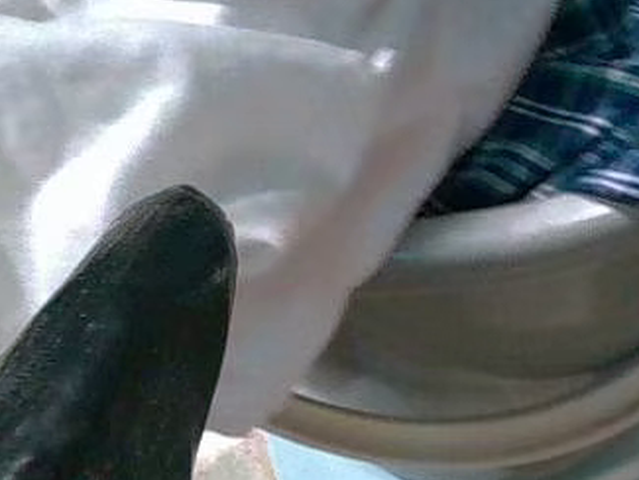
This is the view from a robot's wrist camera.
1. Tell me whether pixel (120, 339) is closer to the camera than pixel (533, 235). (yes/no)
yes
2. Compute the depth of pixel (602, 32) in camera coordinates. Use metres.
Somewhere near 0.209 m.
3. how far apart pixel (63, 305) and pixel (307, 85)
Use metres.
Close to 0.099 m.
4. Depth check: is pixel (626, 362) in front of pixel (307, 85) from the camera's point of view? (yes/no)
no
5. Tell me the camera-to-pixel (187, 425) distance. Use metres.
Roughly 0.088 m from the viewpoint.
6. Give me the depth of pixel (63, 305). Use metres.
Approximately 0.074 m.
